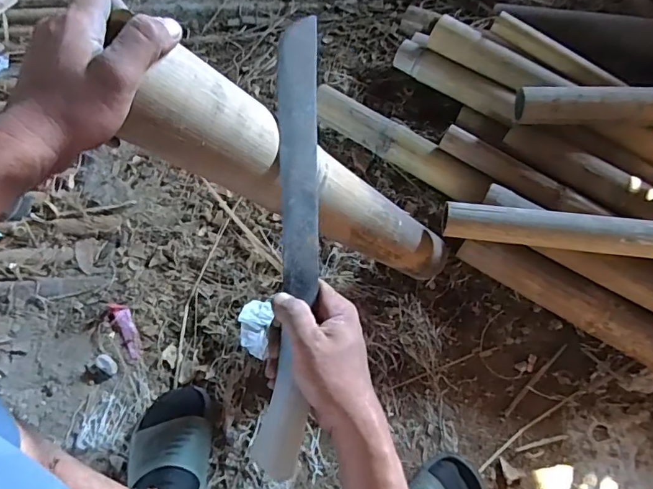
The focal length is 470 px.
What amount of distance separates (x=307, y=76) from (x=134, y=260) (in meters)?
0.593

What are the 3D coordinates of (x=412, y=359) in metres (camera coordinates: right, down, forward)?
(0.137, 0.183, 0.753)

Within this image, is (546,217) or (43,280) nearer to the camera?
(546,217)

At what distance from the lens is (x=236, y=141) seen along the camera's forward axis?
1.263 ft

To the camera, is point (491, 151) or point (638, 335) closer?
point (638, 335)

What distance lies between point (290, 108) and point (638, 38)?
86.9 centimetres

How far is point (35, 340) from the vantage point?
2.699ft

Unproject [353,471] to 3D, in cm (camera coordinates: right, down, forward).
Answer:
(2.1, 17.7, 36.8)

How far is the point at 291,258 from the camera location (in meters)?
0.415

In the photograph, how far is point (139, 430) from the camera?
70.5 cm

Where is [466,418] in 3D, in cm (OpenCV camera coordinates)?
(21.4, 26.5, 72.0)

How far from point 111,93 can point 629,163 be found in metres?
0.819

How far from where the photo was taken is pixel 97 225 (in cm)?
91.3

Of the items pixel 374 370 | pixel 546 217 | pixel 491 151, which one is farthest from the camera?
pixel 491 151

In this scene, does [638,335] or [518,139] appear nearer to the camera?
[638,335]

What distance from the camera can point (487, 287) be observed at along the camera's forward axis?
0.828m

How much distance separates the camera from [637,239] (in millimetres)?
670

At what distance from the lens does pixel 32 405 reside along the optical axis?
2.527 feet

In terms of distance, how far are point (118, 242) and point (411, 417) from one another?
2.025 ft

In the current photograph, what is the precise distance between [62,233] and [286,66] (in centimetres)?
68.8

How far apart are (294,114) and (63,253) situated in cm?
67.6

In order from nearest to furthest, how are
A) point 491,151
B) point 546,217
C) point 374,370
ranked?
point 546,217 < point 374,370 < point 491,151

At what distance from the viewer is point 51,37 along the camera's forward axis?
0.293 m
